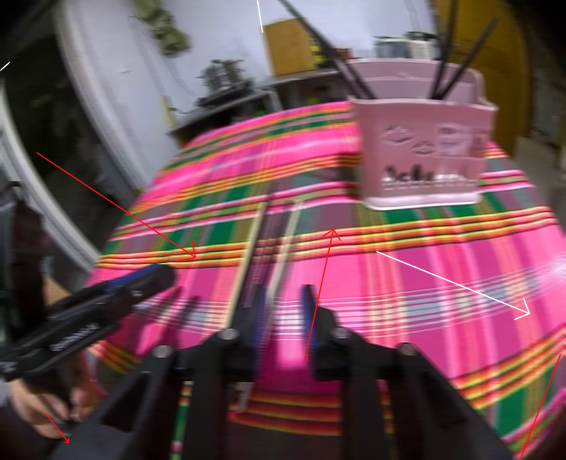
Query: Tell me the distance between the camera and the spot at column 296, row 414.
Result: approx. 10.9 centimetres
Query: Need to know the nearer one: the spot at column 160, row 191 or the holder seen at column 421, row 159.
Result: the holder seen at column 421, row 159
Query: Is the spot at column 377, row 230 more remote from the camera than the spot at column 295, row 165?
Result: no
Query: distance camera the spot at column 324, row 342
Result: approx. 7.5 centimetres
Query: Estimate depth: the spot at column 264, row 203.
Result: approx. 26.3 centimetres
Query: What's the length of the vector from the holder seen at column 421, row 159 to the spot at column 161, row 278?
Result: approx. 24.5 centimetres
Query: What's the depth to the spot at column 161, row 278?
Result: approx. 15.4 centimetres
